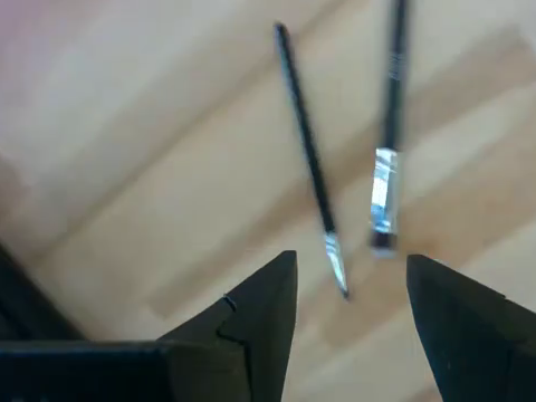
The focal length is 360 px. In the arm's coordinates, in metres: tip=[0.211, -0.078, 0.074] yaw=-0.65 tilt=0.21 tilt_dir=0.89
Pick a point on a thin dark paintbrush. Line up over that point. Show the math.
Thin dark paintbrush: pixel (280, 31)
Going straight down, the gripper lands at: (339, 221)
Offset right in the image ≈ -0.028 m
Offset up in the image ≈ 0.093 m
Image right, in the arm's axes = (cos(yaw), sin(yaw)) = (cos(-0.65), sin(-0.65)) = (0.796, -0.605)
Image up, in the arm's axes = (-sin(yaw), cos(yaw)) = (0.605, 0.796)
Move = offset right × image right + offset up × image up = -0.028 × (0.796, -0.605) + 0.093 × (0.605, 0.796) = (0.034, 0.091) m
Goal = tip + move = (0.211, -0.078) + (0.034, 0.091) = (0.245, 0.013) m
Length of the move = √(0.034² + 0.091²) = 0.097 m
Lined up already (within 0.02 m)? 0.097 ≥ 0.02, so no
